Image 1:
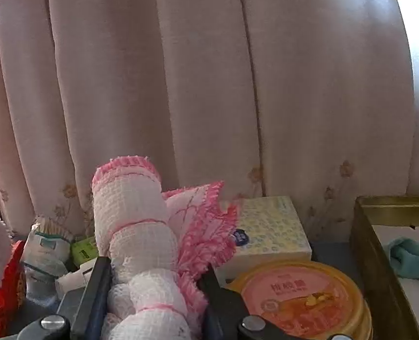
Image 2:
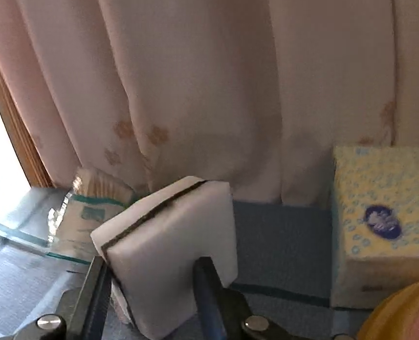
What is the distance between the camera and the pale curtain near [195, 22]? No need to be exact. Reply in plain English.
Measured from the camera, the pale curtain near [195, 22] is 20 cm away.
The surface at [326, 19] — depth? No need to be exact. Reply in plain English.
From the lens, the surface at [326, 19] is about 18 cm away.
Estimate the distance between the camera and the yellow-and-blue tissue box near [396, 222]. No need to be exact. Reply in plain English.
Relative to the camera, the yellow-and-blue tissue box near [396, 222] sits at a depth of 15 cm.
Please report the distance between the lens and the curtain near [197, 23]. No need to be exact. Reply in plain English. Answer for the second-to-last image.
Along the camera's viewing axis, the curtain near [197, 23] is 29 cm out.
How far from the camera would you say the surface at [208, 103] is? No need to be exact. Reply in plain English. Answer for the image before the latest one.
The camera depth at the surface at [208, 103] is 32 cm.
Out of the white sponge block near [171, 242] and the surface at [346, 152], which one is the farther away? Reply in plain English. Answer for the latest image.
Comparing the surface at [346, 152] and the white sponge block near [171, 242], the more distant object is the surface at [346, 152].
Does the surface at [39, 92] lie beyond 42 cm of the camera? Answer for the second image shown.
no
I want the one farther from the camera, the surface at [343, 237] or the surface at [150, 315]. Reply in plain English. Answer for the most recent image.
Measured from the camera, the farther of the surface at [343, 237] and the surface at [150, 315] is the surface at [343, 237].
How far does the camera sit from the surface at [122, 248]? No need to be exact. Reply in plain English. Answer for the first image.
Looking through the camera, the surface at [122, 248] is about 10 cm away.
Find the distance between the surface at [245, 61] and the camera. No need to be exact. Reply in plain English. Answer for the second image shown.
The estimated depth of the surface at [245, 61] from the camera is 22 cm.
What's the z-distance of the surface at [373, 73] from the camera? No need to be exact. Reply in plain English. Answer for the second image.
Looking through the camera, the surface at [373, 73] is about 20 cm away.
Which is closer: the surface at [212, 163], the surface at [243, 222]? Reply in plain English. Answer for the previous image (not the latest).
When the surface at [212, 163] and the surface at [243, 222] are compared by distance to the camera, the closer is the surface at [243, 222].
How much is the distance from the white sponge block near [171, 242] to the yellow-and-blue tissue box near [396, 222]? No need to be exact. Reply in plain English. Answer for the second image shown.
The estimated distance from the yellow-and-blue tissue box near [396, 222] to the white sponge block near [171, 242] is 13 cm.
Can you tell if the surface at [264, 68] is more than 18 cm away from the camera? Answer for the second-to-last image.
yes
